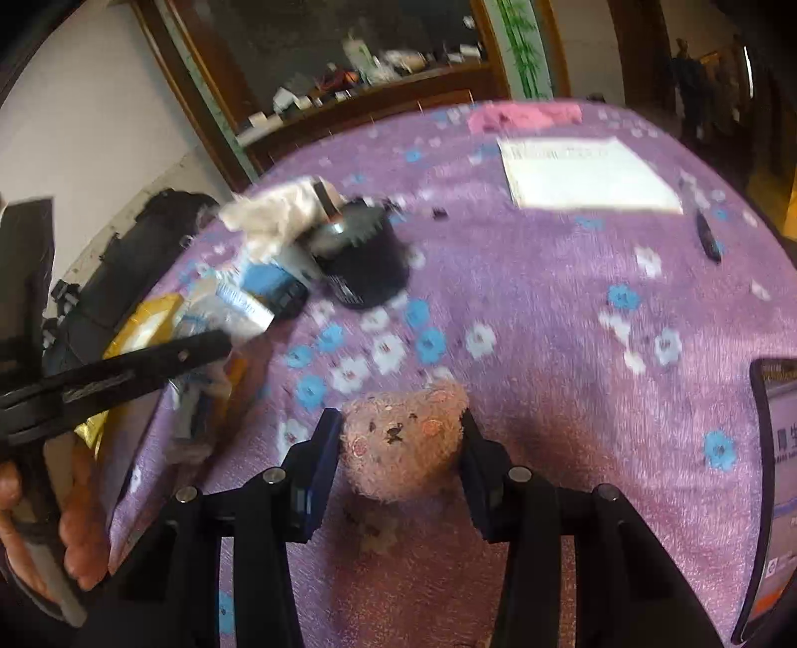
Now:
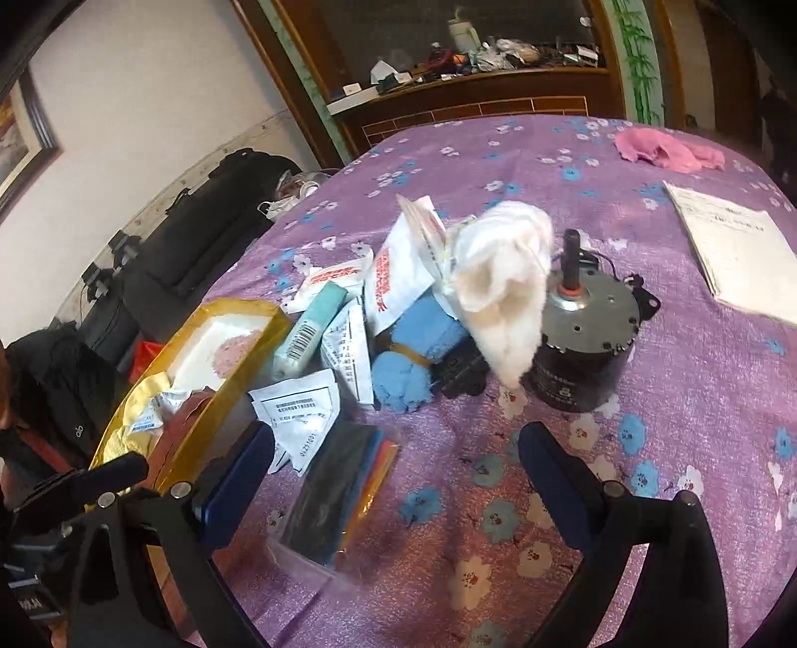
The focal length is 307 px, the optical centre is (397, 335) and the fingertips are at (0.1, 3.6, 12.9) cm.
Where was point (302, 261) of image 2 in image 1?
[203, 268]
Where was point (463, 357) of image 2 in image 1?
[286, 290]
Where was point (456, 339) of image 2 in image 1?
[282, 280]
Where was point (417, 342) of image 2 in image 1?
[255, 288]
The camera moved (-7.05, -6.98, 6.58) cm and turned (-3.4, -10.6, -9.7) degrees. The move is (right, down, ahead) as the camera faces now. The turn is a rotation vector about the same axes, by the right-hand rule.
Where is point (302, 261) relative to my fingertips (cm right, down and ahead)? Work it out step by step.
In image 1: (203, 268)
Lens distortion: too large to triangulate
Depth ≈ 31.6 cm
Right of the camera ≈ -10.3 cm
Down from the camera ≈ -8.0 cm
From the fingertips = (right, down, depth) - fingertips = (-10.3, -8.0, 31.6) - (0.1, 3.6, 12.9) = (-10.4, -11.6, 18.7) cm
Would the fingertips close on that exact spot? no
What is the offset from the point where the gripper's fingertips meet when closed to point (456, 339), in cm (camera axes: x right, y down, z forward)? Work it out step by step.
In image 1: (282, 280)
Lens distortion: too large to triangulate
Depth ≈ 16.7 cm
Right of the camera = (x - centre x) · depth / focal length = (456 - 397) · 16.7 / 307 = 3.2 cm
Down from the camera = (y - centre y) · depth / focal length = (339 - 335) · 16.7 / 307 = 0.2 cm
From the fingertips = (right, down, depth) - fingertips = (3.2, 0.2, 16.7) - (0.1, 3.6, 12.9) = (3.1, -3.4, 3.8) cm
Would the fingertips close on that exact spot? no
